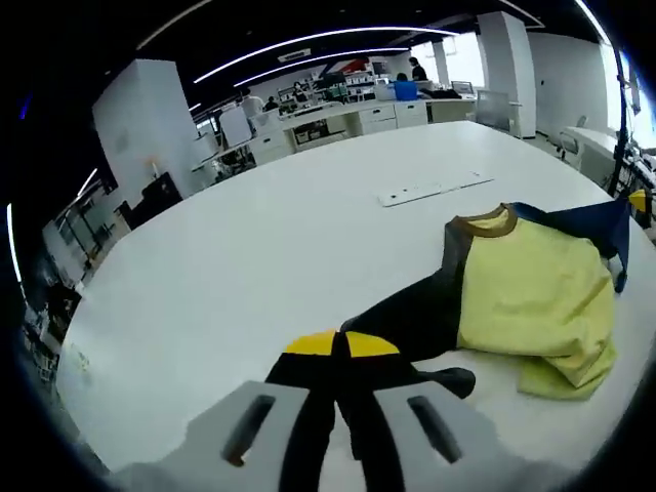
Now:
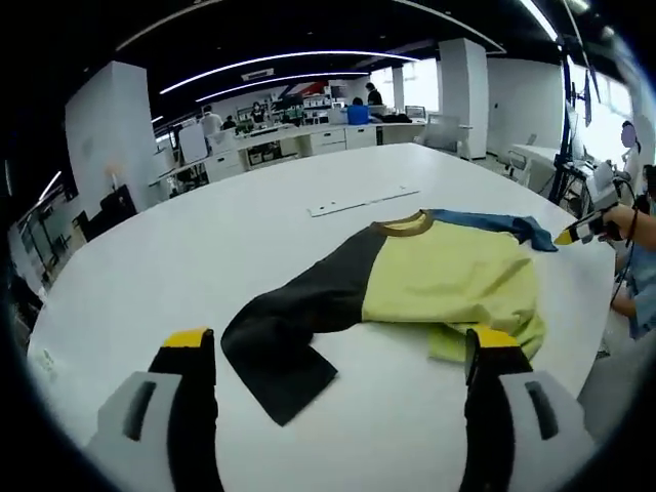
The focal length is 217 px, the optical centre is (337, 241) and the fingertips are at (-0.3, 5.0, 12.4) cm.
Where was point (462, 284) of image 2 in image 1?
[551, 302]
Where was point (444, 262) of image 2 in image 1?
[534, 273]
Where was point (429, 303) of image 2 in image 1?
[520, 325]
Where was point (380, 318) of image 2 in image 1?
[474, 340]
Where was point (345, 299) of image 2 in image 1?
[439, 316]
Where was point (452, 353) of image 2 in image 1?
[538, 384]
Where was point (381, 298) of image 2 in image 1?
[474, 316]
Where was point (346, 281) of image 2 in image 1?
[439, 293]
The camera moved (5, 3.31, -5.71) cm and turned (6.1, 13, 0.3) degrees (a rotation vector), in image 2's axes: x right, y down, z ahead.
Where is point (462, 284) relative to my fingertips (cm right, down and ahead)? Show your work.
Match in image 1: (551, 302)
Lens distortion: too large to triangulate
Depth by eye ≈ 26.7 cm
Right of the camera ≈ 17.8 cm
Down from the camera ≈ 6.1 cm
From the fingertips = (right, down, depth) − fingertips = (17.8, 6.1, 26.7) − (-0.3, 5.0, 12.4) = (18.1, 1.1, 14.3) cm
Between the fingers? no
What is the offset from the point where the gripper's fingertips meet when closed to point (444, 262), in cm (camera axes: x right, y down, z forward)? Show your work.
Match in image 1: (534, 273)
Lens distortion: too large to triangulate
Depth by eye ≈ 31.0 cm
Right of the camera ≈ 16.7 cm
Down from the camera ≈ 3.3 cm
From the fingertips = (right, down, depth) − fingertips = (16.7, 3.3, 31.0) − (-0.3, 5.0, 12.4) = (17.0, -1.7, 18.6) cm
Between the fingers? no
